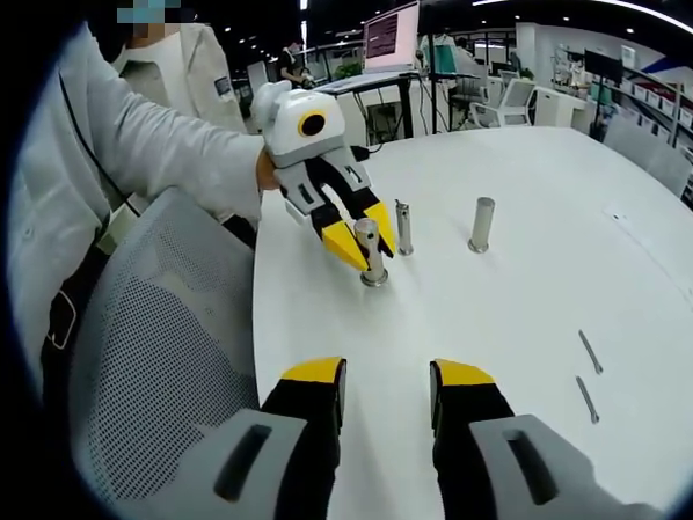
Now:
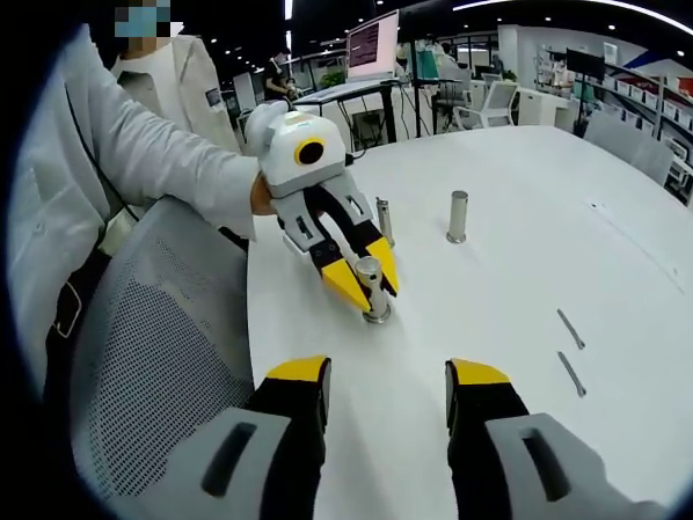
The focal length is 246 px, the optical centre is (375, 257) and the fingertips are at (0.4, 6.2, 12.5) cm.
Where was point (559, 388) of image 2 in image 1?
[572, 413]
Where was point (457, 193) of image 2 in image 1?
[482, 200]
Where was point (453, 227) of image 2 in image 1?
[476, 235]
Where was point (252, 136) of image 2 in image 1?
[258, 110]
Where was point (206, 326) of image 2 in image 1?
[210, 322]
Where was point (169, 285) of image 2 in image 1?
[173, 279]
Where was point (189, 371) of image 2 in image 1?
[191, 369]
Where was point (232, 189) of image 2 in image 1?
[237, 166]
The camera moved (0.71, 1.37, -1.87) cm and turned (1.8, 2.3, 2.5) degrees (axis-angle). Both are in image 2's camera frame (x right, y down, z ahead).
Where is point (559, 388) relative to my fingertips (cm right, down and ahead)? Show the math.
In image 1: (572, 413)
Lens distortion: too large to triangulate
Estimated depth ≈ 14.5 cm
Right of the camera ≈ 15.9 cm
Down from the camera ≈ 11.4 cm
From the fingertips = (right, down, depth) − fingertips = (15.9, 11.4, 14.5) − (0.4, 6.2, 12.5) = (15.5, 5.2, 2.0) cm
Between the fingers? no
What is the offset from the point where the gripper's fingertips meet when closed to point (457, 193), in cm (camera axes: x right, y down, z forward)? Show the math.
In image 1: (482, 200)
Lens distortion: too large to triangulate
Estimated depth ≈ 26.9 cm
Right of the camera ≈ 9.5 cm
Down from the camera ≈ -7.4 cm
From the fingertips = (right, down, depth) − fingertips = (9.5, -7.4, 26.9) − (0.4, 6.2, 12.5) = (9.1, -13.6, 14.4) cm
Between the fingers? no
